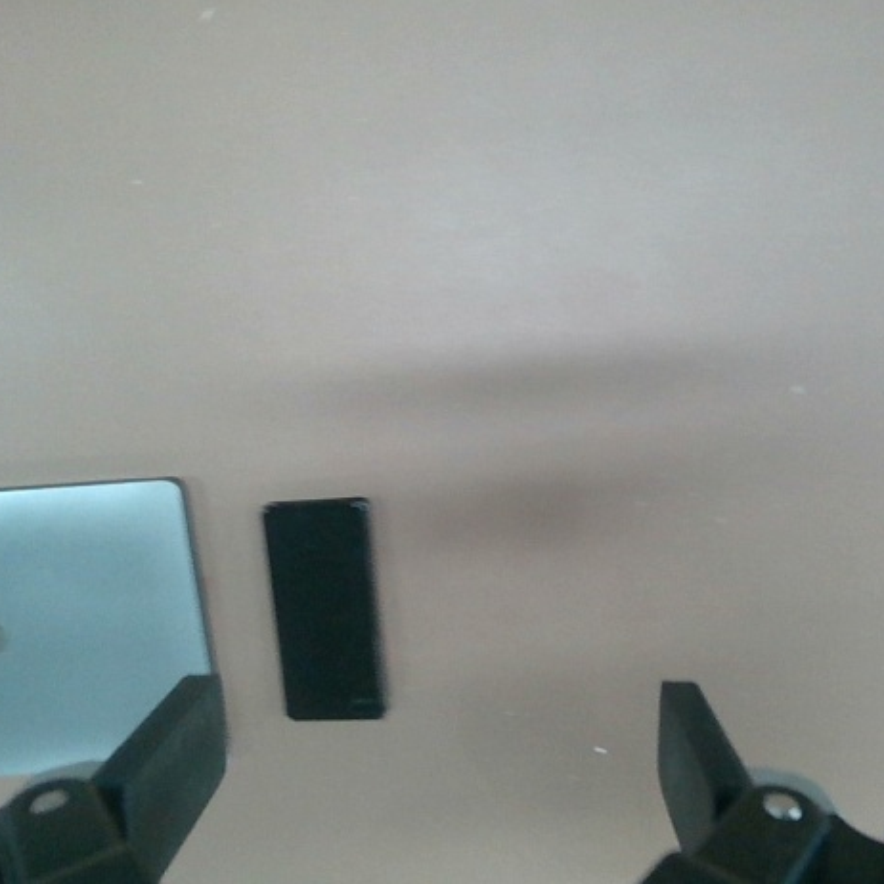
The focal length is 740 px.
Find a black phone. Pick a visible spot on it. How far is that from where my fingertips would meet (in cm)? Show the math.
Where the fingertips would meet: at (449, 697), depth ≈ 16.4 cm
Black phone: at (322, 567), depth ≈ 50.1 cm
Ahead = object depth - fingertip depth = 50.1 - 16.4 = 33.7 cm
Right of the fingertips ≈ -10.8 cm
Down from the fingertips ≈ 3.5 cm
Total distance = √(ahead² + right² + down²) = √(33.7² + (-10.8)² + 3.5²) = 35.6 cm
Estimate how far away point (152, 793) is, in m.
0.118
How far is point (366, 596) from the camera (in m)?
0.503
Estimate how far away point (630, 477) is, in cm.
48.8
